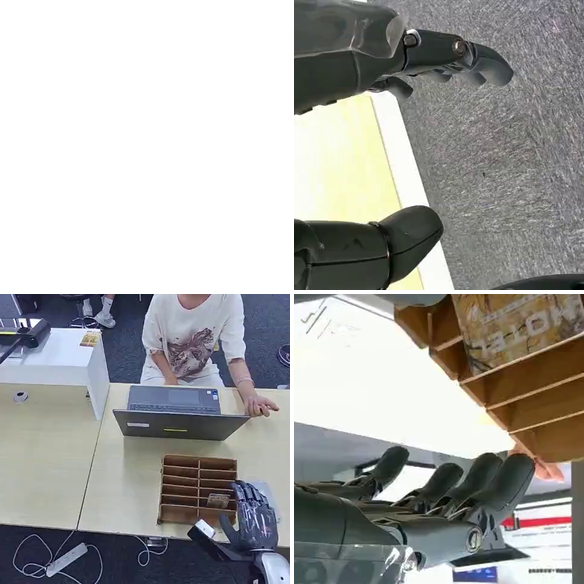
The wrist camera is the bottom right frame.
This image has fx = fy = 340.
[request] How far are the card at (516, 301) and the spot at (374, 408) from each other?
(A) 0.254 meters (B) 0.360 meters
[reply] B
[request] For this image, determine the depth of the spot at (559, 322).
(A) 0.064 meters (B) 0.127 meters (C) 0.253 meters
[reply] B
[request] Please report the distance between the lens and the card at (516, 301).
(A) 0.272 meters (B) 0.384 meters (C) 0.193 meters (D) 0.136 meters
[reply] D
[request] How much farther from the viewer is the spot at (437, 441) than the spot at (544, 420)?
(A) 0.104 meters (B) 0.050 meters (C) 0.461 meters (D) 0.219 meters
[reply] C
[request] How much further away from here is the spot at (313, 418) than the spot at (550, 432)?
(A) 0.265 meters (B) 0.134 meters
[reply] A
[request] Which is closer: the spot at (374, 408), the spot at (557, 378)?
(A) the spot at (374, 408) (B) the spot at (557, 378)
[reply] B
